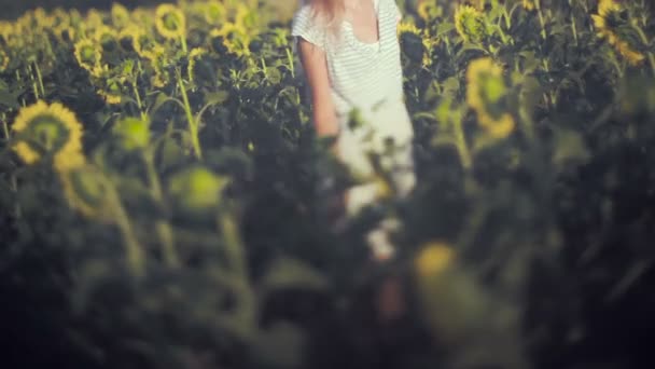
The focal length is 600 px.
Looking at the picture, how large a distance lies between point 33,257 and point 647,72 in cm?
255

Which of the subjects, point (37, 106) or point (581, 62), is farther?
point (581, 62)

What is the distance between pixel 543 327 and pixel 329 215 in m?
0.57

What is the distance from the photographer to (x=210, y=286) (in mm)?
1240

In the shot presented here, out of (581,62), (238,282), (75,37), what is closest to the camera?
(238,282)

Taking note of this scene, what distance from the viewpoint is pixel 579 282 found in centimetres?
147

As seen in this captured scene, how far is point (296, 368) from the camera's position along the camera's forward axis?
1.12 metres

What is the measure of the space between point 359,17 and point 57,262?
1.35 meters

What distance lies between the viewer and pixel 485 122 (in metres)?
1.55

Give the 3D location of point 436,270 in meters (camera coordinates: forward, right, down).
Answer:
(1.03, 0.19, 0.15)

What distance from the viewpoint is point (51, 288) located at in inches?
69.4

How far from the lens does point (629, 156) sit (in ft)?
5.08

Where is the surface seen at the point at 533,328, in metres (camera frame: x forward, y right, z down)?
(1.40, 0.49, 0.34)

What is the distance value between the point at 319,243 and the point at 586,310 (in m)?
0.69

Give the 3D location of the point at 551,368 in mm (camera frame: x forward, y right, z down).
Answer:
(1379, 516, 424)

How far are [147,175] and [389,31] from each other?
1.15m

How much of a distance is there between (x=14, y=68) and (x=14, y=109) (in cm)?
117

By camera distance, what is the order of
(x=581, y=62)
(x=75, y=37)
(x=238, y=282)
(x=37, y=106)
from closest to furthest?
(x=238, y=282), (x=37, y=106), (x=581, y=62), (x=75, y=37)

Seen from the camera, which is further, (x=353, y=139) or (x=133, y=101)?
(x=133, y=101)

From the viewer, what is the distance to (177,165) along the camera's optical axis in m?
1.82

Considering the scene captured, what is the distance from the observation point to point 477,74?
1.60m

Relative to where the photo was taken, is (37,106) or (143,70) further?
(143,70)

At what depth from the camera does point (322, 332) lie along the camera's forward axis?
1.33m
